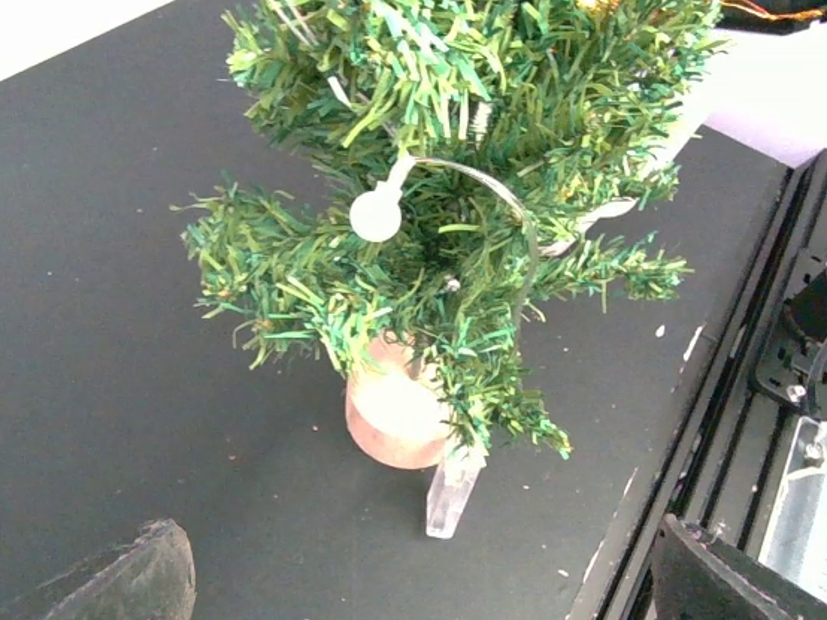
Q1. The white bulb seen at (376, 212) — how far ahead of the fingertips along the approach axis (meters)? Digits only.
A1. 0.11

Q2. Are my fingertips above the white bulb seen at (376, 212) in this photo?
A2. no

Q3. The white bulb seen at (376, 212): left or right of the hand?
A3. left

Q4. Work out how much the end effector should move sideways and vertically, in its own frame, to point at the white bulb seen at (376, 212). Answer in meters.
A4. left: 0.02, up: 0.03

